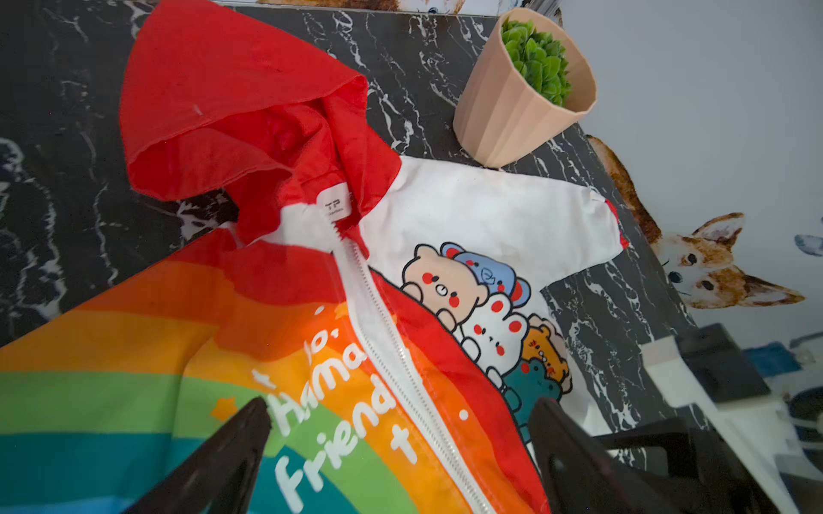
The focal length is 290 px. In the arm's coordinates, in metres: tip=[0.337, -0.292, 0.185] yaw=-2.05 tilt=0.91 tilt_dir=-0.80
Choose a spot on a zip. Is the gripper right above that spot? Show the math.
Zip: at (392, 363)
Where the gripper would land: (330, 389)
Error right in the image ≈ 0.053 m
Error up in the image ≈ 0.020 m
Image right, in the arm's axes = (cos(yaw), sin(yaw)) = (cos(-2.05), sin(-2.05)) = (-0.461, -0.887)
Image up, in the arm's axes = (-sin(yaw), cos(yaw)) = (0.887, -0.461)
Move = error right · image right + error up · image up = 0.053 · (-0.461, -0.887) + 0.020 · (0.887, -0.461) = (-0.007, -0.056) m
New position = tip + move = (0.337, -0.292) + (-0.007, -0.056) = (0.330, -0.348) m
Length of the move = √((-0.007)² + (-0.056)²) = 0.056 m
Lined up (within 0.02 m)? 0.056 ≥ 0.02, so no
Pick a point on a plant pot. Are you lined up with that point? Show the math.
Plant pot: at (507, 120)
Where the gripper would land: (330, 389)
Error right in the image ≈ 0.157 m
Error up in the image ≈ 0.253 m
Image right, in the arm's axes = (cos(yaw), sin(yaw)) = (cos(-2.05), sin(-2.05)) = (-0.461, -0.887)
Image up, in the arm's axes = (-sin(yaw), cos(yaw)) = (0.887, -0.461)
Move = error right · image right + error up · image up = 0.157 · (-0.461, -0.887) + 0.253 · (0.887, -0.461) = (0.152, -0.256) m
New position = tip + move = (0.337, -0.292) + (0.152, -0.256) = (0.489, -0.548) m
Length of the move = √(0.152² + (-0.256)²) = 0.298 m
Lined up (within 0.02 m)? 0.298 ≥ 0.02, so no
